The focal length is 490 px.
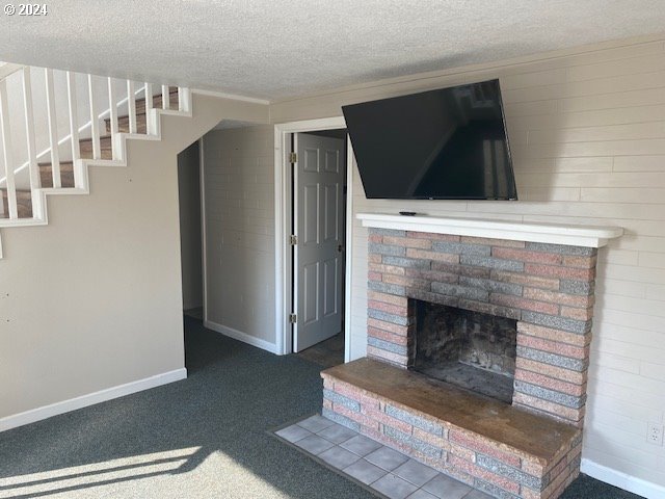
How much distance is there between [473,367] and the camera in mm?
3275

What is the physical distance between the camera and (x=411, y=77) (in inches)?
124

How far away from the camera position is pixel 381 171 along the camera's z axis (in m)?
3.08

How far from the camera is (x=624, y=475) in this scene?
2.47 m

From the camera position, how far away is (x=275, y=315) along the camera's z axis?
14.2ft

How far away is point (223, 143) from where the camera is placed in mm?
4559

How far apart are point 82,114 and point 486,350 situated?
3883 mm

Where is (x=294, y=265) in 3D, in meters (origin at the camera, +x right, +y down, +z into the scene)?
(-0.34, 0.14, 4.30)

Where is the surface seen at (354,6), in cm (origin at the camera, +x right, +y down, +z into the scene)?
(9, -95, 191)

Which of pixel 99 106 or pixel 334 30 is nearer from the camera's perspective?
pixel 334 30

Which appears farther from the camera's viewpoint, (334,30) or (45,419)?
(45,419)

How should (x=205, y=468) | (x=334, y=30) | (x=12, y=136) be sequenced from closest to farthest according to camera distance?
(x=334, y=30), (x=205, y=468), (x=12, y=136)

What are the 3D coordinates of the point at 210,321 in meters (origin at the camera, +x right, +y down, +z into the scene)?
(-1.26, 0.75, 5.04)

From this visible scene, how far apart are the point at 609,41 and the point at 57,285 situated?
135 inches

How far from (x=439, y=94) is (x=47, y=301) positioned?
106 inches

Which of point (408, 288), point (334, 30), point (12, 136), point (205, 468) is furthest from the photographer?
point (12, 136)

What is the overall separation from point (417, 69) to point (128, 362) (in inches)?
111

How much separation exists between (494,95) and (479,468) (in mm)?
1824

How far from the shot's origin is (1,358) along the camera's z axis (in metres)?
2.96

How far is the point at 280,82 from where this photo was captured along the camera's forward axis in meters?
3.38

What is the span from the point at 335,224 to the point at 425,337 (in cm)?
174

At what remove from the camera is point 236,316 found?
473 centimetres

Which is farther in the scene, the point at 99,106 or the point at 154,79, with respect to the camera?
the point at 99,106
